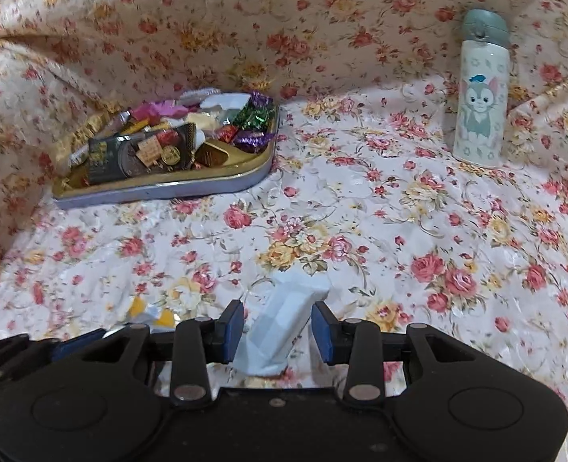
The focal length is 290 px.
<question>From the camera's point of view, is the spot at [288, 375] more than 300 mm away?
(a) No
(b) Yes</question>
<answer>a</answer>
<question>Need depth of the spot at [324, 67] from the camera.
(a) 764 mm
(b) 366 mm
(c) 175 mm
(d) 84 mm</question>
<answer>b</answer>
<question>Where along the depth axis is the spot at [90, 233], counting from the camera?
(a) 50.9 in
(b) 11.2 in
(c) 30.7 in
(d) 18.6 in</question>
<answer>b</answer>
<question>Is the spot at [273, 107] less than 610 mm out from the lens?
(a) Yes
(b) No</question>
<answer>a</answer>
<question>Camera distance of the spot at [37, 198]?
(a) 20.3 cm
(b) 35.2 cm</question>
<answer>b</answer>
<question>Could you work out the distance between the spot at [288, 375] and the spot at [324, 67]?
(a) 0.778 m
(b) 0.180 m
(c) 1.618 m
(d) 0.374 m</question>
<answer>d</answer>
